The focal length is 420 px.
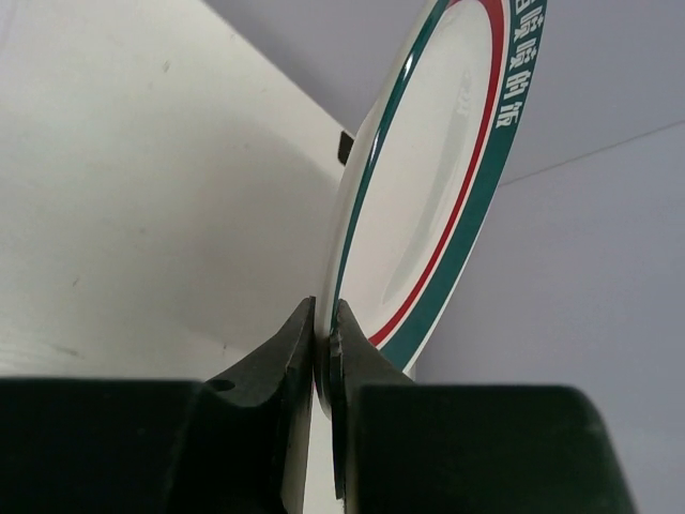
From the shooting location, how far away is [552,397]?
3.3cm

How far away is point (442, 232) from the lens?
22.7 cm

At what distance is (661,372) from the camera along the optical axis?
0.917 ft

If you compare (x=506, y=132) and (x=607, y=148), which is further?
(x=607, y=148)

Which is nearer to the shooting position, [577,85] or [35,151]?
[35,151]

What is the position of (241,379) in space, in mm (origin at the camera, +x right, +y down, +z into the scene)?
(-19, 21, 77)

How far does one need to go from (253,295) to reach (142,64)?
0.144 metres

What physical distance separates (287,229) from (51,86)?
146 millimetres

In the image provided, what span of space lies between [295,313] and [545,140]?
13.22 inches

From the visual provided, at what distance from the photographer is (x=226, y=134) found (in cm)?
26.5

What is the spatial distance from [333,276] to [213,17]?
0.254 metres

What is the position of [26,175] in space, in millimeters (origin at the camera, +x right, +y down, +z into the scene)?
(-137, -38, 179)

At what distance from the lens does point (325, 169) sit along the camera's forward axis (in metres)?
0.328

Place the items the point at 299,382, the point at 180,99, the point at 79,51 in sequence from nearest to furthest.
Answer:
the point at 299,382
the point at 79,51
the point at 180,99

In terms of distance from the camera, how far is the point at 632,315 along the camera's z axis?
12.00 inches

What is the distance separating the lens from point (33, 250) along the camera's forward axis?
0.175 metres

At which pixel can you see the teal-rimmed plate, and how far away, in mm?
(428, 205), 208 mm

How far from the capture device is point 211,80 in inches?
10.47
